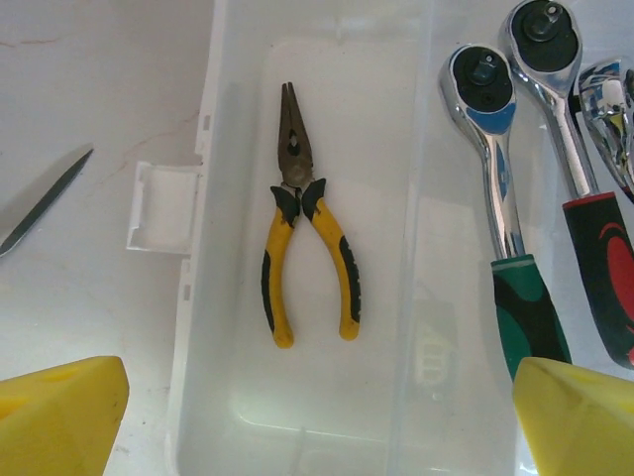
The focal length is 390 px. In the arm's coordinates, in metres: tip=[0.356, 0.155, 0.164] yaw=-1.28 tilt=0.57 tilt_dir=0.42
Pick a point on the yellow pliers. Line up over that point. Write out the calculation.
Yellow pliers: at (300, 190)
Where the gripper would land: (338, 317)
Error right in the image ~ -0.023 m
Error up in the image ~ 0.076 m
Image right, in the arm's axes = (cos(yaw), sin(yaw)) = (cos(-1.28), sin(-1.28)) = (0.287, -0.958)
Image up, in the arm's axes = (-sin(yaw), cos(yaw)) = (0.958, 0.287)
Move = error right * image right + error up * image up = -0.023 * (0.287, -0.958) + 0.076 * (0.958, 0.287) = (0.066, 0.044) m
New position = tip + move = (0.356, 0.155) + (0.066, 0.044) = (0.422, 0.199) m
Distance to move = sqrt(0.066**2 + 0.044**2) = 0.079 m
Lined up already (within 0.02 m)? 0.079 >= 0.02, so no
